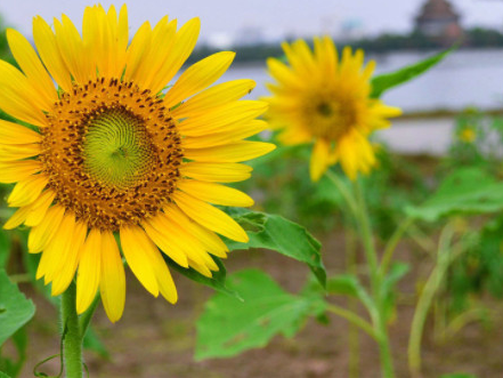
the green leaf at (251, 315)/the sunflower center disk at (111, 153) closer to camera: The sunflower center disk
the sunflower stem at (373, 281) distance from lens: 1390 mm
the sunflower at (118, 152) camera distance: 829 mm
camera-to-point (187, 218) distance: 817 mm
